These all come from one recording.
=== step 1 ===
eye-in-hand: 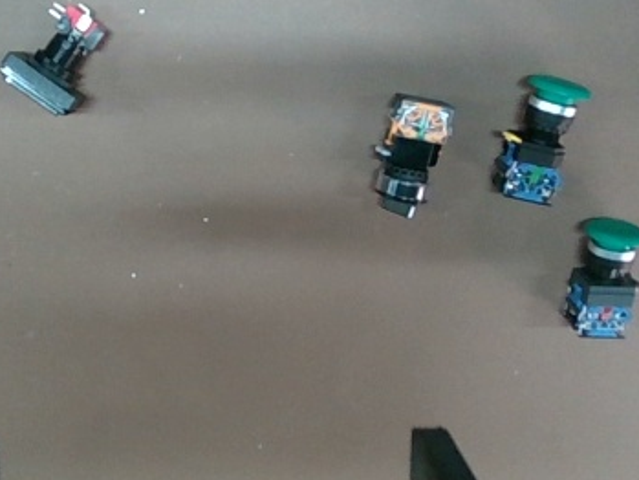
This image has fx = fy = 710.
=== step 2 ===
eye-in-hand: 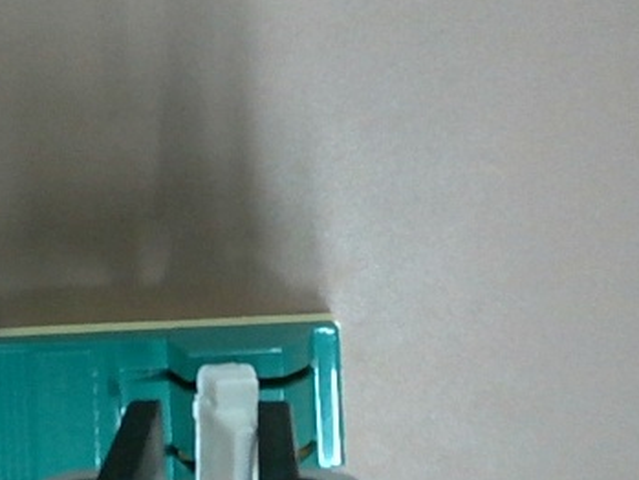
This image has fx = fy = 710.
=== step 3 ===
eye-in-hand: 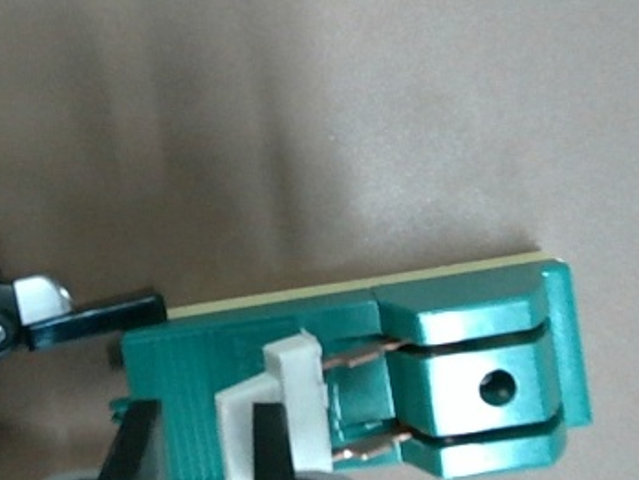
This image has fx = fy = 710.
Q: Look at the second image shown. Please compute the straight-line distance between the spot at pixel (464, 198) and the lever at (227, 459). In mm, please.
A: ~135 mm
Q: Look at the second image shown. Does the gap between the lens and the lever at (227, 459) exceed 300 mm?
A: No
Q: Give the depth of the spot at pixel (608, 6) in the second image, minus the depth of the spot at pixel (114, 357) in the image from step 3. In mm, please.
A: 37 mm
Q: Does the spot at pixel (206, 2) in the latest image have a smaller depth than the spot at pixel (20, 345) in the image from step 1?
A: Yes
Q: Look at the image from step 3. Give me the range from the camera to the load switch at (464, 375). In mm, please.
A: ~169 mm
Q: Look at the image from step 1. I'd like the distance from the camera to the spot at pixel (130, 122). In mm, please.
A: ~457 mm
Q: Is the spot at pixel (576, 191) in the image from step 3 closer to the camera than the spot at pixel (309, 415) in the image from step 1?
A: Yes
